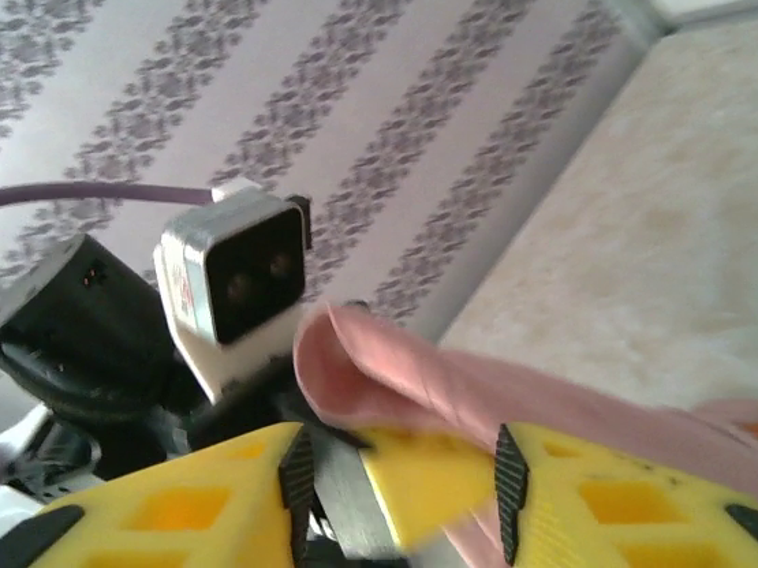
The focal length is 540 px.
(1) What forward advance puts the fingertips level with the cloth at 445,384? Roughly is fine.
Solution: The cloth at 445,384: 5 centimeters.
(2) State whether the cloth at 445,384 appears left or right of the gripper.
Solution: I'd say right.
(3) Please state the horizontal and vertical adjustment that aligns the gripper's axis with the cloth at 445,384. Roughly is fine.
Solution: Go 1 centimeter to the right and 3 centimeters down.
